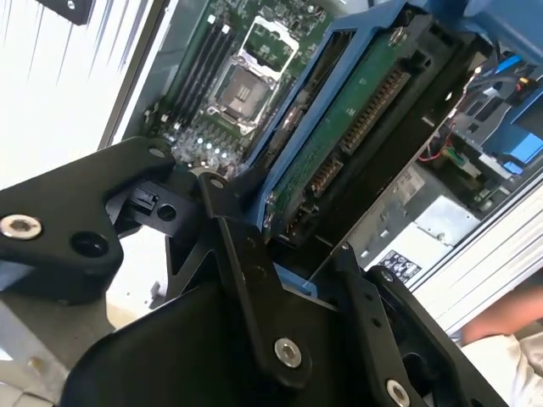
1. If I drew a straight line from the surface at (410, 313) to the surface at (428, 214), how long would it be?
around 12.0 inches
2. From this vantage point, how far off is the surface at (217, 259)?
around 3.4 inches
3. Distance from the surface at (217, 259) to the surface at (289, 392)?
around 1.5 inches
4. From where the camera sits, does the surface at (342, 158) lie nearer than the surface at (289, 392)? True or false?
false
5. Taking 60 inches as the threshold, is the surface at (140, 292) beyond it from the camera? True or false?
false
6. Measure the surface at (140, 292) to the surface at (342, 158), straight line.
around 27.9 inches
